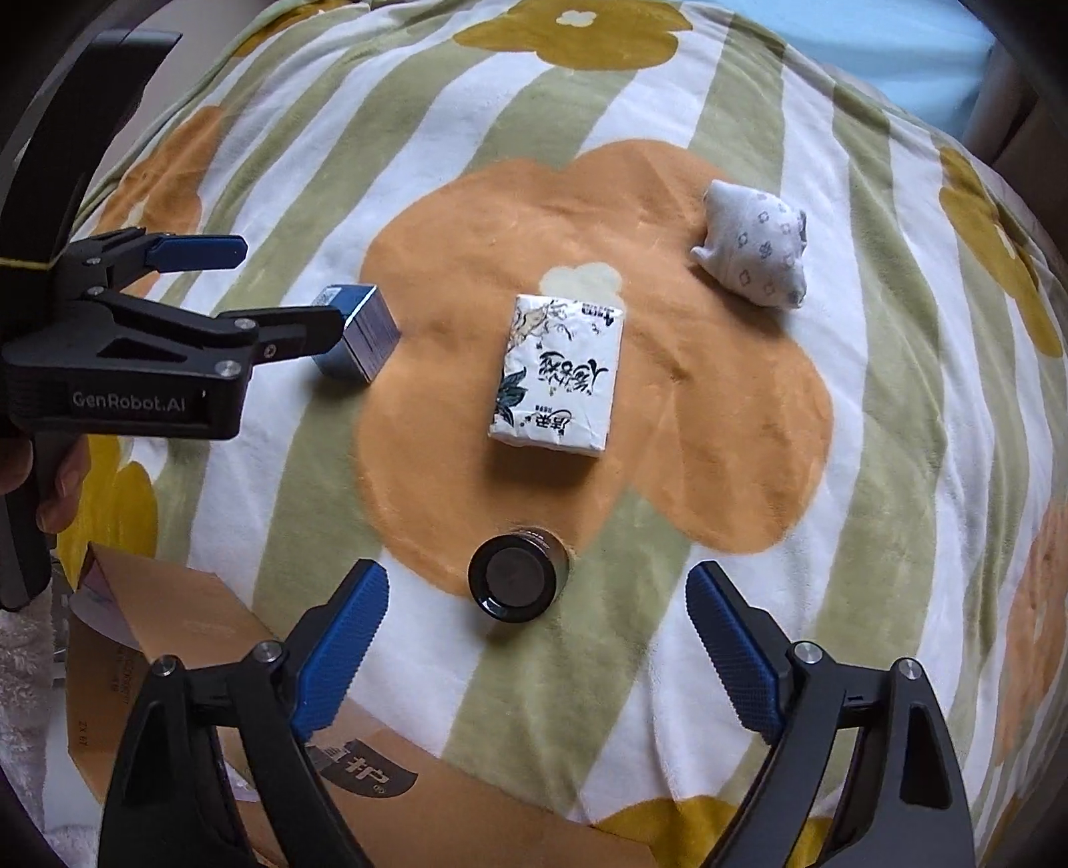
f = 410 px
Would a person facing the camera need to reach to their left to get the rolled grey-white sock near <754, 246>?
Answer:
yes
A box must be placed so both the rolled grey-white sock near <754, 246> and the white printed tissue pack are to its left in the image. Which one should it sit just beside, the white printed tissue pack or the rolled grey-white sock near <754, 246>?
Answer:
the rolled grey-white sock
